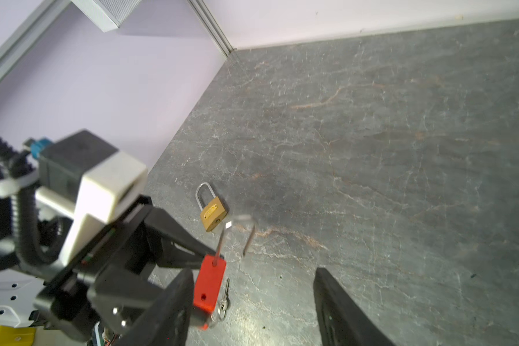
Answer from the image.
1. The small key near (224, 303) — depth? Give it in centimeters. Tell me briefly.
The small key near (224, 303) sits about 31.9 centimeters away.
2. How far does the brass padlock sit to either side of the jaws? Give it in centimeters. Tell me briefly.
About 7.9 centimeters left, I think.
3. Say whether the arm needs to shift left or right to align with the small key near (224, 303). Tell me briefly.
That's left.
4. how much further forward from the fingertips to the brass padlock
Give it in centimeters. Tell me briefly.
25.6 centimeters.
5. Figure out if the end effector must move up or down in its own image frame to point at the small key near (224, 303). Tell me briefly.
Shift down.
